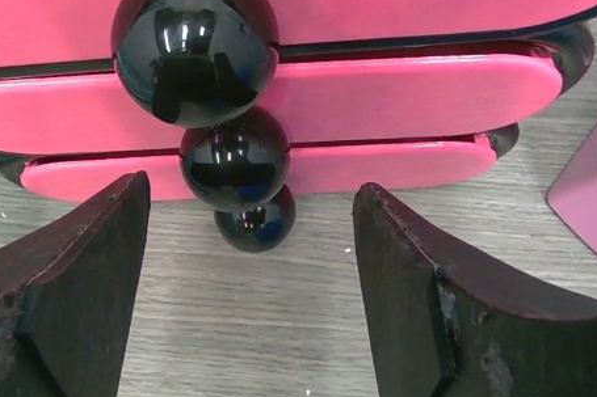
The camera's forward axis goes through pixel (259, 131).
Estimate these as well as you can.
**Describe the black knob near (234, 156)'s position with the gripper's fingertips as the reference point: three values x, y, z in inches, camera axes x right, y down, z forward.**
(-0.1, -0.4, 0.0)

